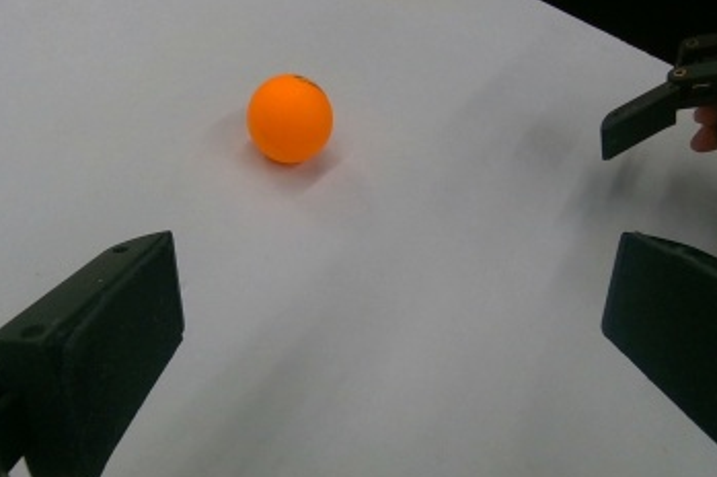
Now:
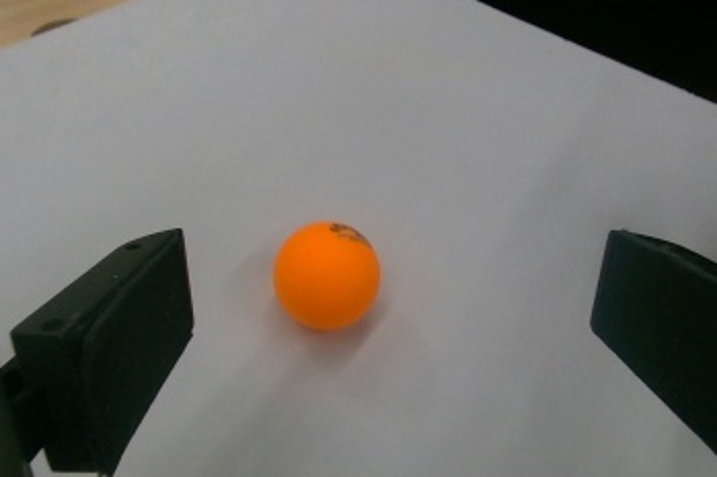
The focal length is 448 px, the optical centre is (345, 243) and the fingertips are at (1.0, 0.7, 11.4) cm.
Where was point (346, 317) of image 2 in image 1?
[303, 152]
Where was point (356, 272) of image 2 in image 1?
[313, 113]
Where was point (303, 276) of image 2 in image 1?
[270, 117]
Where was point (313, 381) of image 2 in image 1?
[276, 202]
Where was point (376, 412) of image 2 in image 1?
[325, 225]
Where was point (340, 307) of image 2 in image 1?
[298, 138]
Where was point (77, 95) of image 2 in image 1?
out of view
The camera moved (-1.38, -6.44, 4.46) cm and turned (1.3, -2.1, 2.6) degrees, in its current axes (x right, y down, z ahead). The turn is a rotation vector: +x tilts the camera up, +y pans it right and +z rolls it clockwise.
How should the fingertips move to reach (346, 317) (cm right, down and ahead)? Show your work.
Same point in image 1: (303, 152)
Lens distortion: small
Corrected for the turn = (303, 152) rotated by (-1.3, 2.1, -2.6) degrees = (316, 164)
Disparity in y = 164 - 317 = -153 px
Pixels from centre = 164 - 243 = -79 px
Depth = (focal length × move down - pixels from centre × move ahead) / disparity = (448 × (-6.44) - (-79) × 4.46) / (-153) = (-2885.12 - (-352.34)) / (-153) = -2532.78 / (-153) = 16.6 cm
Right of the camera = (x - centre x) × depth / focal length = (346 - 345) × 16.6 / 448 = 0.0 cm
Down from the camera = (y - centre y) × depth / focal length = (317 - 243) × 16.6 / 448 = 2.7 cm
Offset = (right, down, depth) - fingertips = (0.0, 2.7, 16.6) - (1.0, 0.7, 11.4) = (-1.0, 2.0, 5.2) cm
Would the fingertips close on that exact spot? no
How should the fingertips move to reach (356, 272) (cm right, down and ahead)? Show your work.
Same point in image 1: (313, 113)
Lens distortion: small
Corrected for the turn = (313, 113) rotated by (-1.3, 2.1, -2.6) degrees = (324, 125)
Disparity in y = 125 - 272 = -147 px
Pixels from centre = 125 - 243 = -118 px
Depth = (focal length × move down - pixels from centre × move ahead) / disparity = (448 × (-6.44) - (-118) × 4.46) / (-147) = (-2885.12 - (-526.28)) / (-147) = -2358.84 / (-147) = 16.0 cm
Right of the camera = (x - centre x) × depth / focal length = (356 - 345) × 16.0 / 448 = 0.4 cm
Down from the camera = (y - centre y) × depth / focal length = (272 - 243) × 16.0 / 448 = 1.0 cm
Offset = (right, down, depth) - fingertips = (0.4, 1.0, 16.0) - (1.0, 0.7, 11.4) = (-0.6, 0.3, 4.6) cm
Would the fingertips close on that exact spot? no
